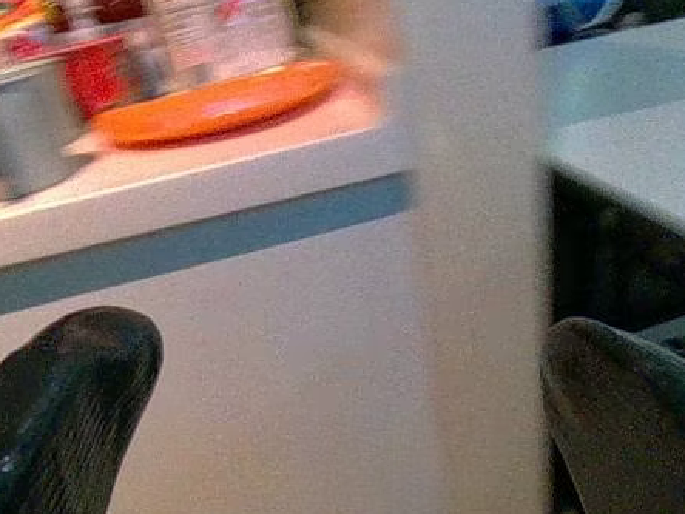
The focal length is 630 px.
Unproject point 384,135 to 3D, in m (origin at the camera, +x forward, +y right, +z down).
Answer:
(0.442, 0.029, -0.084)

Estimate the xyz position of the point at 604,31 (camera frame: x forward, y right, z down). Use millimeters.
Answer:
(1086, 430, -371)

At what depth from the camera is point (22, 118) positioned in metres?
0.437

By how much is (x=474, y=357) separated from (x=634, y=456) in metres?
0.477

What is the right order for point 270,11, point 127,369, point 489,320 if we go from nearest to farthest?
point 127,369, point 489,320, point 270,11

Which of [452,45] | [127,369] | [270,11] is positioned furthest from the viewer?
[270,11]

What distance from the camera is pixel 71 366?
0.071m

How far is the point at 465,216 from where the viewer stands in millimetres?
483

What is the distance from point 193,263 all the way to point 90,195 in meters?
0.088

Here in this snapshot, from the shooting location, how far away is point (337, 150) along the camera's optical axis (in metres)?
0.441

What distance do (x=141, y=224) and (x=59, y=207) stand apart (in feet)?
0.185

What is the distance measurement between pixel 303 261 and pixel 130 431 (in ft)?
1.284

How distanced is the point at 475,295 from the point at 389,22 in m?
0.224

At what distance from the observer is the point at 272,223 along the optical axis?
1.515 ft

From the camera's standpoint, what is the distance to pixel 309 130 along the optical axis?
0.465m

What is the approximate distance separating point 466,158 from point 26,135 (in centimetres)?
31.8

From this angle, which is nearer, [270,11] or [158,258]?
[158,258]

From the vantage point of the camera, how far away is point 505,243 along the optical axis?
498mm

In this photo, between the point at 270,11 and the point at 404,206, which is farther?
the point at 270,11

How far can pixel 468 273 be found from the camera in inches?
19.94

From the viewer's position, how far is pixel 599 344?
0.294 feet

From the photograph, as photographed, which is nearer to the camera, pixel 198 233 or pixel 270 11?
pixel 198 233

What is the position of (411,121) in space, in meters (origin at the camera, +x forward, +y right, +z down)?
(0.441, 0.047, -0.093)
